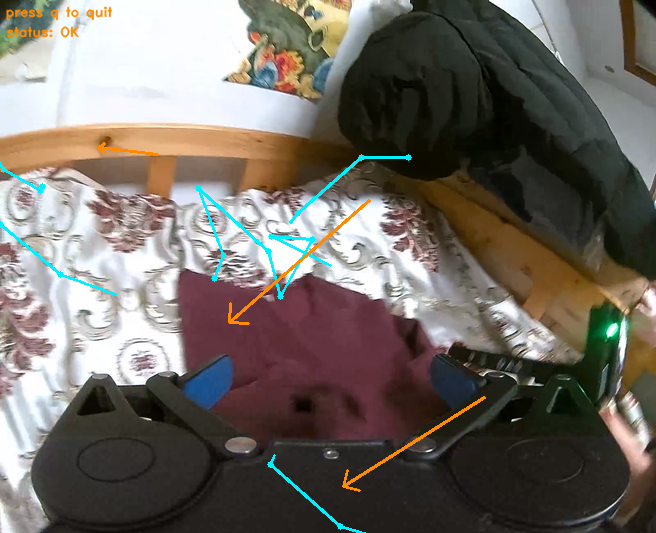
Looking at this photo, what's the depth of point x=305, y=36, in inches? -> 19.6
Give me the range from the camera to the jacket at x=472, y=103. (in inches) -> 14.6
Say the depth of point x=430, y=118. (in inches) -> 15.5
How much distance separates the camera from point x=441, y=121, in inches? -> 15.6
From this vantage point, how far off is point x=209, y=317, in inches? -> 13.5
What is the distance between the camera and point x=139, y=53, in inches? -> 13.5
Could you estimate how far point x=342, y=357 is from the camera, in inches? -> 14.9
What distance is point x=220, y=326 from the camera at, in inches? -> 13.5
